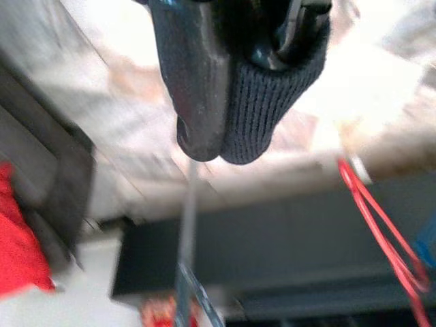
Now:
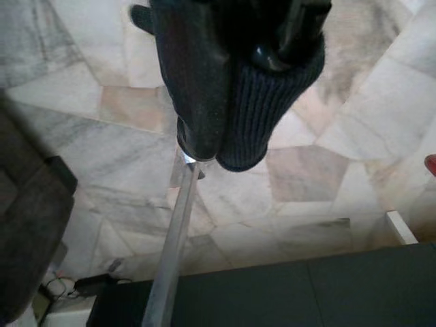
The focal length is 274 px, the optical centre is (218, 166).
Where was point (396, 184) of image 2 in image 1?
[358, 135]
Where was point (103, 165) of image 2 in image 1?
[115, 131]
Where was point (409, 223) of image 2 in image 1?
[367, 166]
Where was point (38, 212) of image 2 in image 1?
[71, 174]
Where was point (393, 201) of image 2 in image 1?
[355, 148]
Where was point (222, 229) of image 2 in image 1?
[217, 175]
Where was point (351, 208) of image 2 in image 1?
[322, 155]
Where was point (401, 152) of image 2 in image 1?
[362, 110]
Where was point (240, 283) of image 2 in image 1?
[232, 217]
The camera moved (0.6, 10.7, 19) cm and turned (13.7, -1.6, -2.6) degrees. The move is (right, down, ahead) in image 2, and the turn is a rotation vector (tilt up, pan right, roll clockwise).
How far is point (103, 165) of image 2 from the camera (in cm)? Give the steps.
In image 1: (115, 131)
Lens distortion: small
Corrected for the turn = (115, 131) rotated by (-13.7, 1.6, 2.6) degrees = (124, 192)
Disparity in y = 192 − 165 = 27 px
Pixels from centre = 192 − 166 = 26 px
Depth = (focal length × move down − pixels from centre × move ahead) ÷ disparity = (274 × 10.7 − 26 × 19) ÷ 27 = (2931.8 − 494) ÷ 27 = 2437.8 ÷ 27 = 90.3 cm
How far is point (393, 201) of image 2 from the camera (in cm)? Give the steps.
In image 1: (355, 148)
Lens distortion: small
Corrected for the turn = (355, 148) rotated by (-13.7, 1.6, 2.6) degrees = (366, 221)
Disparity in x = 366 − 393 = -27 px
Pixels from centre = 366 − 218 = 148 px
Depth = (focal length × move right − pixels from centre × move ahead) ÷ disparity = (274 × 0.6 − 148 × 19) ÷ (-27) = (164.4 − 2812) ÷ (-27) = -2647.6 ÷ (-27) = 98.1 cm
